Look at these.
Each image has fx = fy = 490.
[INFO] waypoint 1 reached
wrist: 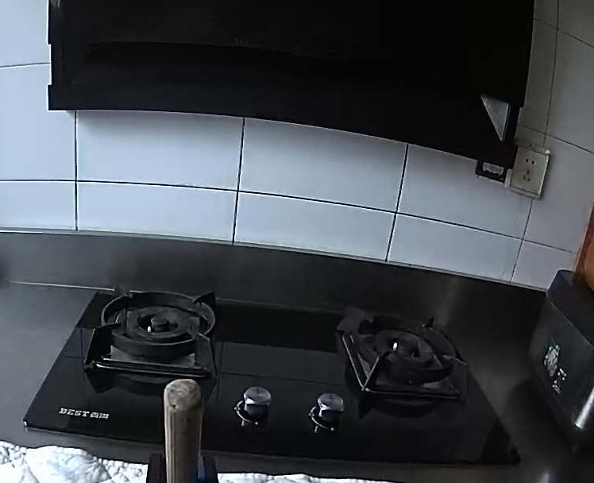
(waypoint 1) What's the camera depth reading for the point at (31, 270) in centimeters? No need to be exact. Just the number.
94

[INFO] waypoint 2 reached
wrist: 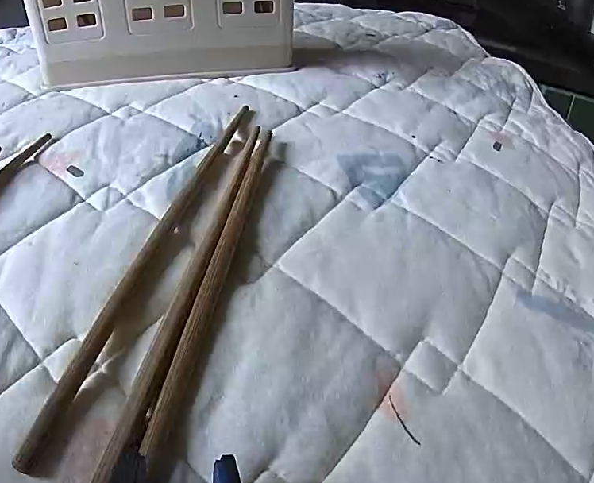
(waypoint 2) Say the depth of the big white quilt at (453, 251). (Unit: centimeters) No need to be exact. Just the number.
21

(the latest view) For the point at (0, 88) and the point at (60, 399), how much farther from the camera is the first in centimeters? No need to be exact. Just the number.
21

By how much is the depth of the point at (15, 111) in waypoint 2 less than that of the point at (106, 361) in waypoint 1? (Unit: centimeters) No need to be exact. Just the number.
40

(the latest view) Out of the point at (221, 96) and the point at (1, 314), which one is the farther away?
point at (221, 96)

